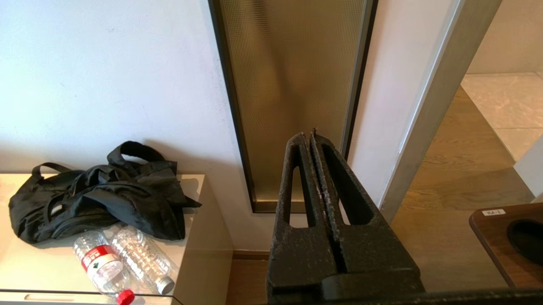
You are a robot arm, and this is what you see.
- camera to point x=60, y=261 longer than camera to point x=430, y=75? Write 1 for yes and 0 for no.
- 1
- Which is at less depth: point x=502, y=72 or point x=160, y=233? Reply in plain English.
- Of point x=502, y=72 and point x=160, y=233, nearest the camera position is point x=160, y=233.
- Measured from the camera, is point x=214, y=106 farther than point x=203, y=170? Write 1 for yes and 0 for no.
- 0
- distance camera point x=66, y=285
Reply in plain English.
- The camera sees point x=66, y=285 at a depth of 64.3 cm.
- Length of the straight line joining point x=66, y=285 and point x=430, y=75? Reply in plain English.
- The straight-line distance between point x=66, y=285 and point x=430, y=75 is 89.9 cm.
